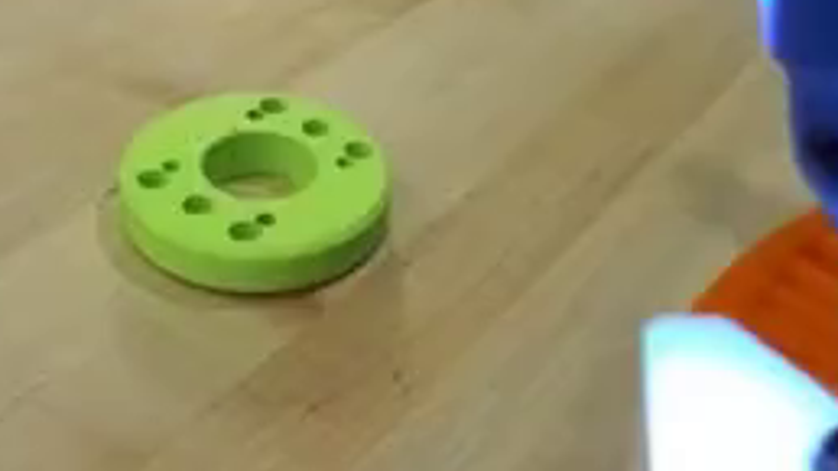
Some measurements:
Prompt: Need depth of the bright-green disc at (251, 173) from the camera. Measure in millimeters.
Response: The distance between the lens and the bright-green disc at (251, 173) is 418 millimeters.

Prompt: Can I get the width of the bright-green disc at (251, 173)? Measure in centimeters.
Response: From the image, the width of the bright-green disc at (251, 173) is estimated at 8.5 centimeters.

